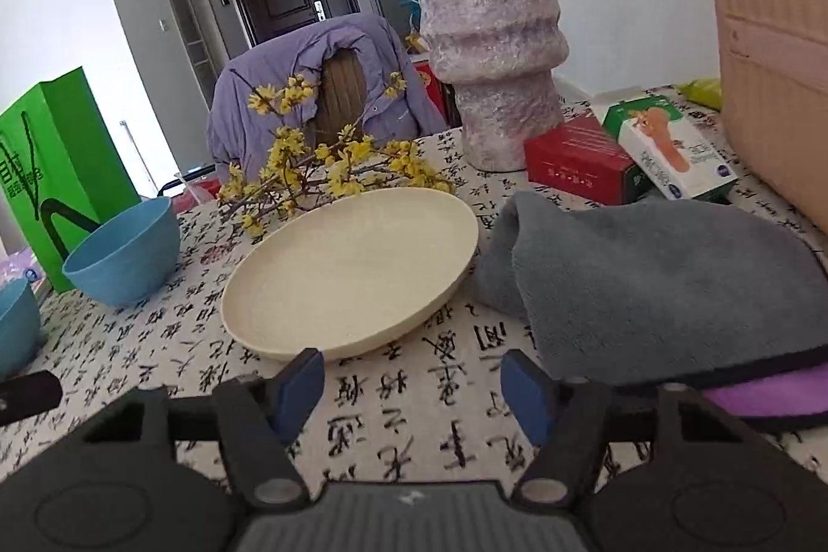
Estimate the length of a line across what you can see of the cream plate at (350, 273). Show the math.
True size ≈ 19.0 cm
Opposite edges: (227, 330), (477, 222)
Size in the image = √((477 − 227)² + (330 − 222)²) = 272 px
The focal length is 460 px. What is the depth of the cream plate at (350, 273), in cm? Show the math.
Distance from the camera = focal length × true size ÷ size in the image = 460 × 19.0 ÷ 272 = 32.1 cm
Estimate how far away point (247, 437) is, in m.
0.068
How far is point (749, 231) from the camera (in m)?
0.204
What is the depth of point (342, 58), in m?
1.001
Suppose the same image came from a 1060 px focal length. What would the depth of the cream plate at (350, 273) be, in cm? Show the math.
Distance from the camera = focal length × true size ÷ size in the image = 1060 × 19.0 ÷ 272 = 74.0 cm
